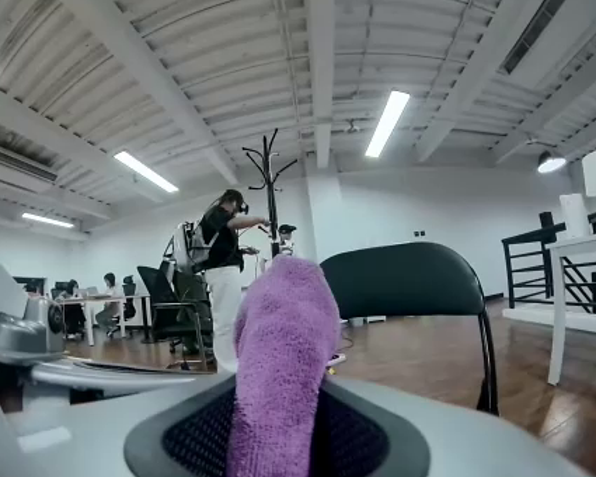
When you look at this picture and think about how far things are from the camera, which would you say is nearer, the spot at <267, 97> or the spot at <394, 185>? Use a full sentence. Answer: Depth-wise, of the spot at <267, 97> and the spot at <394, 185>, the nearer is the spot at <267, 97>.
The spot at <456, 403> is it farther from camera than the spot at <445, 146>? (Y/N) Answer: N
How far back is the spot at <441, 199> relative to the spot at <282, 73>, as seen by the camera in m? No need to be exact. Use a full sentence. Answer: The distance from the camera to the spot at <441, 199> exceeds that to the spot at <282, 73> by 1.4 m.
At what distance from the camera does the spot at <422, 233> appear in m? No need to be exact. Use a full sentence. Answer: The camera is separated from the spot at <422, 233> by 3.3 m.
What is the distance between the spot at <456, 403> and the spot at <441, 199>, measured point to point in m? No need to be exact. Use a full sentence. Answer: A straight line from the spot at <456, 403> to the spot at <441, 199> would be 3.5 m long.
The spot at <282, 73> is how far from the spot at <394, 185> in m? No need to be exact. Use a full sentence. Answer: The direct distance between the spot at <394, 185> and the spot at <282, 73> works out to 2.5 m.
